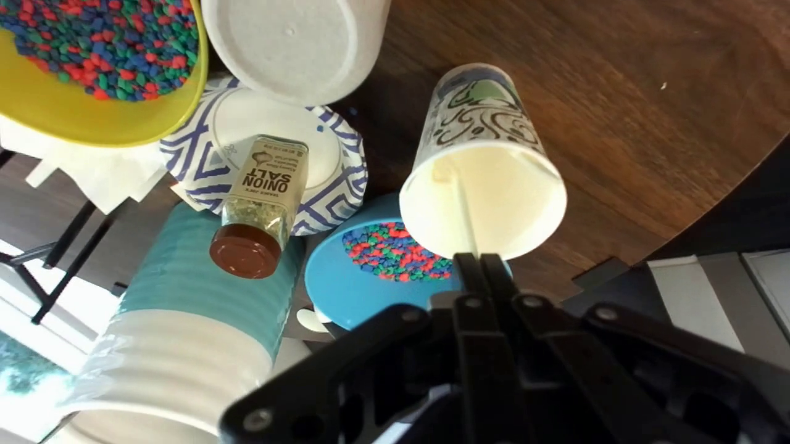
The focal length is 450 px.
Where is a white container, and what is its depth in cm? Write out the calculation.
Pixel: (297, 47)
Endpoints: (217, 53), (378, 53)
Span in the image = 378 − 217 = 161 px
Physical span ≈ 7.3 cm
Depth = focal length × physical span / span in the image = 450 × 7.3 / 161 = 20.4 cm
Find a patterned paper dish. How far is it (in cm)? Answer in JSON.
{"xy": [204, 150], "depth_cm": 36.0}
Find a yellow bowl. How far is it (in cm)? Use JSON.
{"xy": [47, 103], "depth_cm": 30.0}
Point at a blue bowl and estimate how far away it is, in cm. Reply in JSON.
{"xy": [349, 293], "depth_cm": 44.1}
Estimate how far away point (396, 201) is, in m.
0.368
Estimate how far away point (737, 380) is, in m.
0.095
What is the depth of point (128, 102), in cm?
30.9
